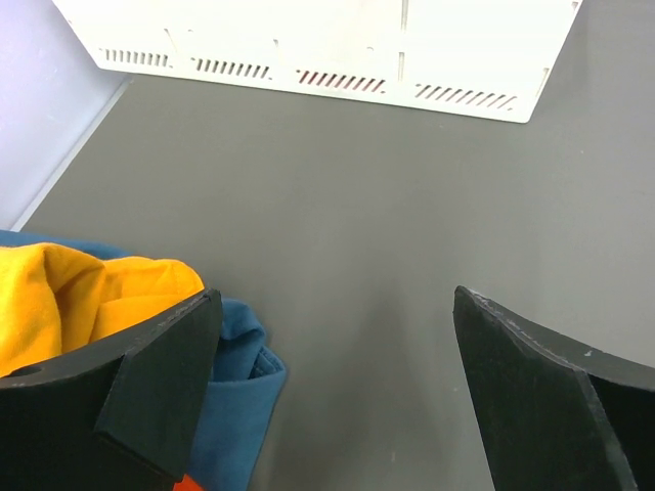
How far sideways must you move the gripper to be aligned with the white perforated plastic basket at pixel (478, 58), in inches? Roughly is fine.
The left/right displacement of the white perforated plastic basket at pixel (478, 58) relative to the tool tip is 3in to the right.
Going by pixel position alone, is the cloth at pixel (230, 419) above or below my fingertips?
The cloth at pixel (230, 419) appears below the fingertips in the picture.
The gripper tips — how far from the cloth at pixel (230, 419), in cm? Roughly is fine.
The distance from the fingertips to the cloth at pixel (230, 419) is 7cm.
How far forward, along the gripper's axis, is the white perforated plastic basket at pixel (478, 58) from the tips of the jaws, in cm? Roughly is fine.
The remaining forward travel before the fingers are even with the white perforated plastic basket at pixel (478, 58) is 14cm.
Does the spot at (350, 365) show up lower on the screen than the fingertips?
Yes.
